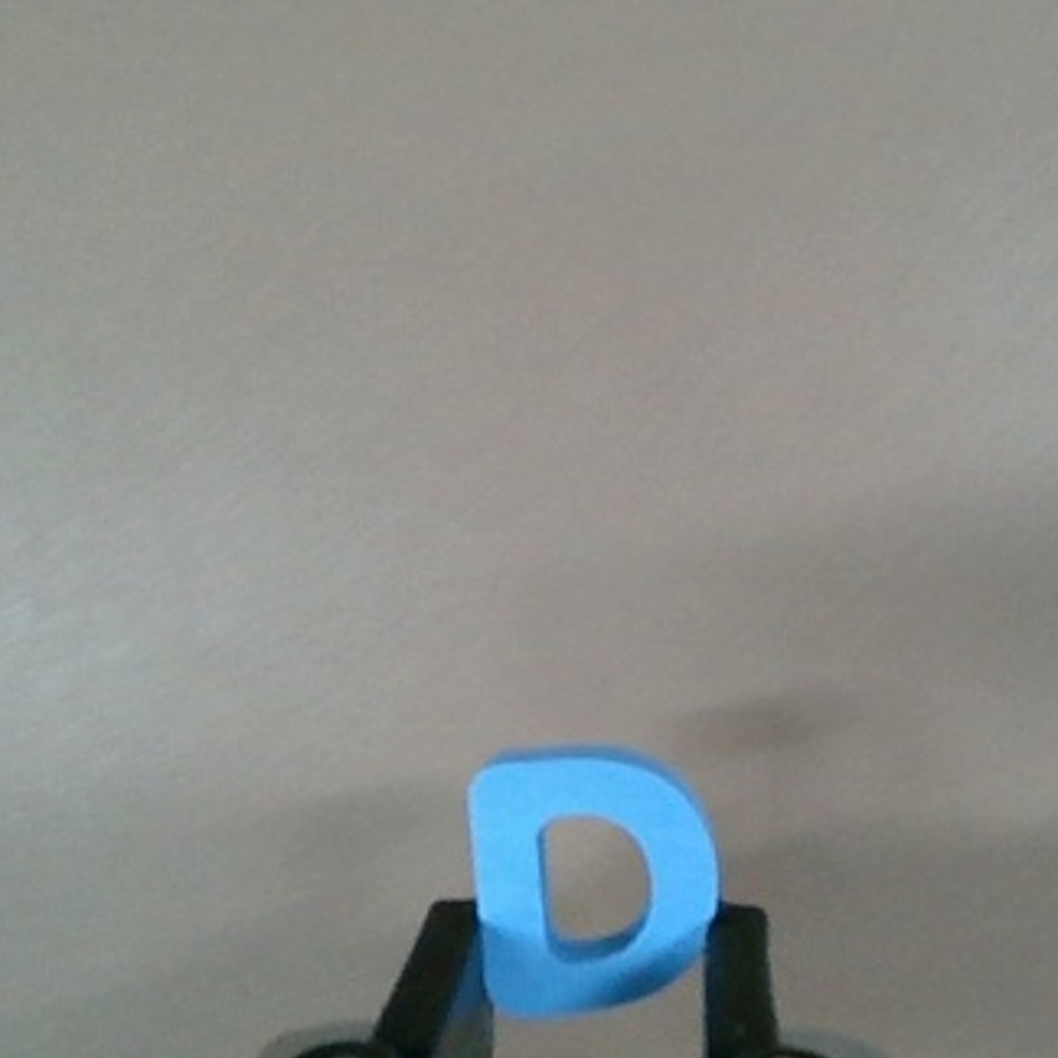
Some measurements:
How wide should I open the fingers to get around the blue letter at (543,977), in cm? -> roughly 2.8 centimetres
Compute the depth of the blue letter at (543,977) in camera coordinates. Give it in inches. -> roughly 5.9 inches
